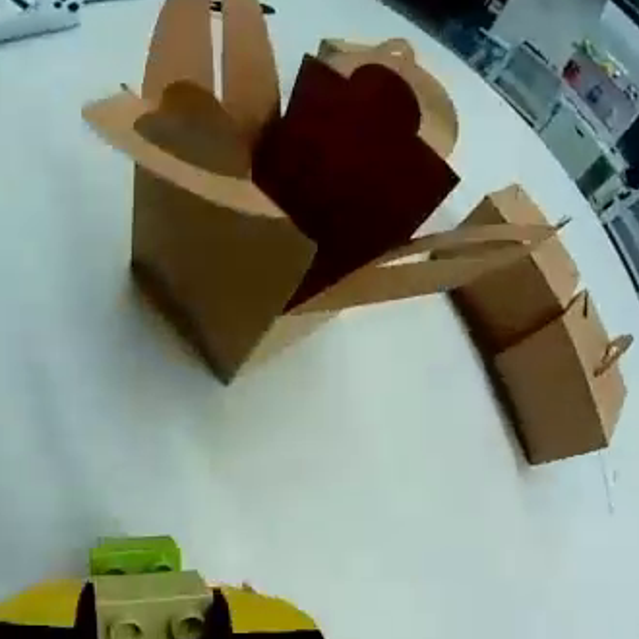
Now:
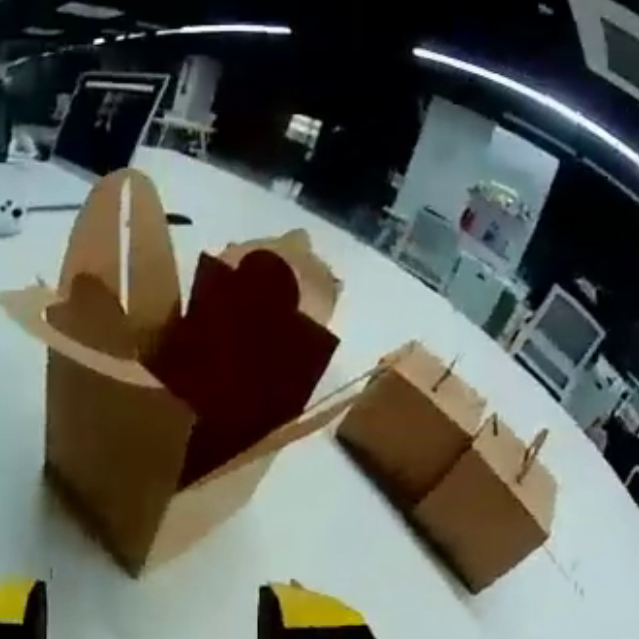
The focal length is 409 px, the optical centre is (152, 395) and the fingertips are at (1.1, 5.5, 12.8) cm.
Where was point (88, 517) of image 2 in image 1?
[179, 318]
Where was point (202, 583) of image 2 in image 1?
[289, 392]
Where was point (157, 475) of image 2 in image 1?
[267, 299]
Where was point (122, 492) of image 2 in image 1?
[219, 305]
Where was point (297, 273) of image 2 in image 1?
[419, 99]
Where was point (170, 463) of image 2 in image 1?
[281, 289]
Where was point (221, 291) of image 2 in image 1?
[330, 99]
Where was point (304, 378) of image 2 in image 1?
[419, 206]
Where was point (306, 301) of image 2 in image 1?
[427, 128]
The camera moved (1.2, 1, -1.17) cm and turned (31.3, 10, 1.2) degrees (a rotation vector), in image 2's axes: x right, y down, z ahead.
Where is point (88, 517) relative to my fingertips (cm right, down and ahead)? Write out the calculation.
In image 1: (179, 318)
Lens distortion: too large to triangulate
Estimated depth ≈ 22.5 cm
Right of the camera ≈ -3.7 cm
Down from the camera ≈ 7.0 cm
From the fingertips = (right, down, depth) - fingertips = (-3.7, 7.0, 22.5) - (1.1, 5.5, 12.8) = (-4.8, 1.5, 9.7) cm
If I closed now, would that point be between the fingertips? no
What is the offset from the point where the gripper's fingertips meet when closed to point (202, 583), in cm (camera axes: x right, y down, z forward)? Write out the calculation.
In image 1: (289, 392)
Lens distortion: too large to triangulate
Estimated depth ≈ 20.9 cm
Right of the camera ≈ 2.8 cm
Down from the camera ≈ 10.5 cm
From the fingertips = (right, down, depth) - fingertips = (2.8, 10.5, 20.9) - (1.1, 5.5, 12.8) = (1.7, 5.0, 8.1) cm
If I closed now, would that point be between the fingertips? no
